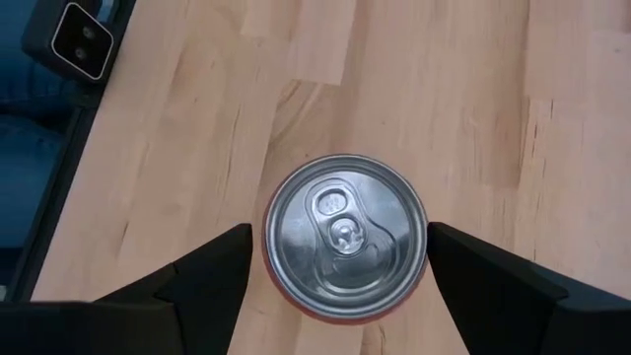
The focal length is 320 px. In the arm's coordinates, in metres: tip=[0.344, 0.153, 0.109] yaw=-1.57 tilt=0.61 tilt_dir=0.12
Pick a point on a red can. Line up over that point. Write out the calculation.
Red can: pixel (345, 237)
Spot straight below the gripper: (343, 233)
Error right in the picture ≈ 0.001 m
Error up in the picture ≈ -0.002 m
Picture right, in the arm's axes = (cos(yaw), sin(yaw)) = (cos(-1.57), sin(-1.57)) = (0.001, -1.000)
Picture up, in the arm's axes = (-sin(yaw), cos(yaw)) = (1.000, 0.001)
Move = error right · picture right + error up · picture up = 0.001 · (0.001, -1.000) + (-0.002) · (1.000, 0.001) = (-0.002, -0.001) m
New position = tip + move = (0.344, 0.153) + (-0.002, -0.001) = (0.342, 0.152) m
Distance to move = √((-0.002)² + (-0.001)²) = 0.002 m
Already lined up (within 0.02 m)? 0.002 < 0.02, so yes
